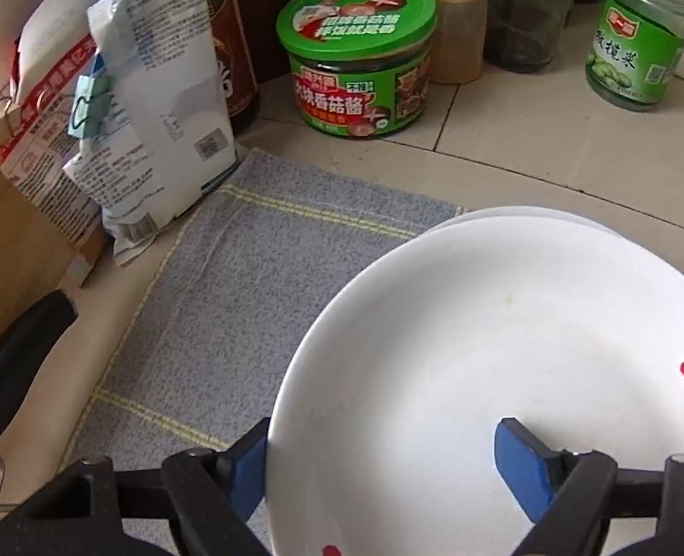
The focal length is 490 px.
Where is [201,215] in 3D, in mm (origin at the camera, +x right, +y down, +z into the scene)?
(-88, -39, 295)

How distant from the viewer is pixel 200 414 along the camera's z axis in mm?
238

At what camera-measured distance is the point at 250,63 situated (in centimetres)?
31.5

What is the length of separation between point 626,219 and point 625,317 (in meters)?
0.16

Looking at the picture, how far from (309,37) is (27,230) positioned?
19.4cm

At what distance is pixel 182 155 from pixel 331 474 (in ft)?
0.69

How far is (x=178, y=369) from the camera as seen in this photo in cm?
25.2

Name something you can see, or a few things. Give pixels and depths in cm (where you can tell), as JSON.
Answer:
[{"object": "cloth", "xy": [242, 291], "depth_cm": 27.2}, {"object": "tabletop", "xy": [659, 161], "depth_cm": 30.3}, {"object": "fruit-print plate", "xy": [521, 390], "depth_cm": 15.4}, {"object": "glass jar", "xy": [642, 36]}, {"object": "green-lidded jar", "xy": [363, 62], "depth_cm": 27.1}]

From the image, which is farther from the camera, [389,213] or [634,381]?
[389,213]

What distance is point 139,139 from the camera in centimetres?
25.1

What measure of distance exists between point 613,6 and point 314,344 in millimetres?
330

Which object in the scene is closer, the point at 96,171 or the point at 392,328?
the point at 392,328

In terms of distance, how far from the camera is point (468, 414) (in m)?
0.15

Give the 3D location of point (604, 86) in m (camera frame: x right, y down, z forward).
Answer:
(0.204, -0.158, 0.328)

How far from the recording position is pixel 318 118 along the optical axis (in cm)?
32.0

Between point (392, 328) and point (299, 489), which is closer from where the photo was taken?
point (299, 489)

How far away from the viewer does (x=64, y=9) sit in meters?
0.22

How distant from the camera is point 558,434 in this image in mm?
146
